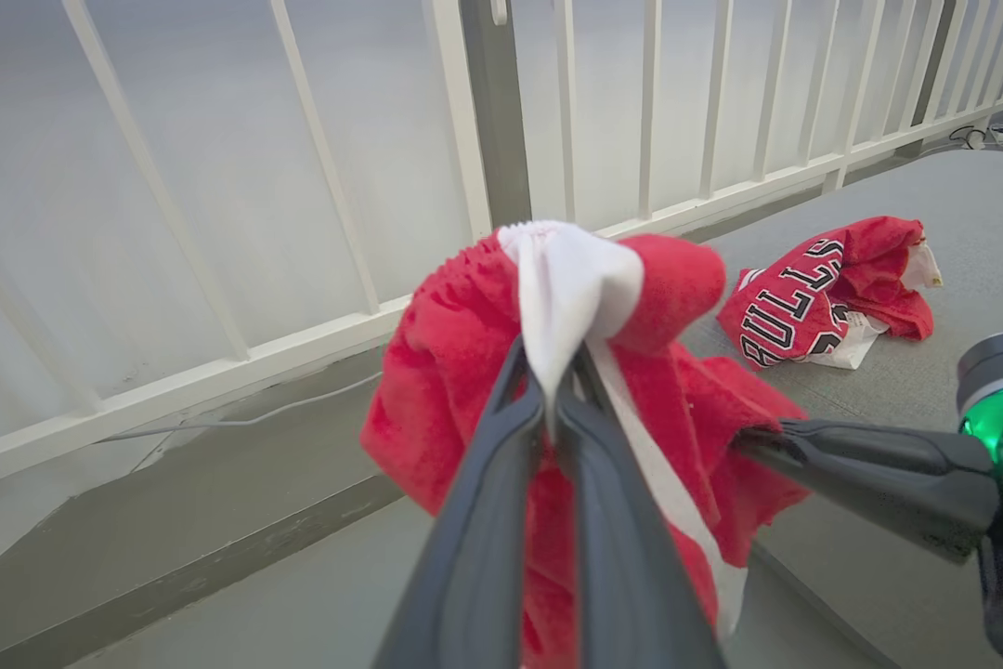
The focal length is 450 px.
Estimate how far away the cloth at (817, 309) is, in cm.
41.4
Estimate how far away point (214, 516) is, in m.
0.650
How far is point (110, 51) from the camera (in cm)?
60.2
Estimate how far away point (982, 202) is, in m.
0.648
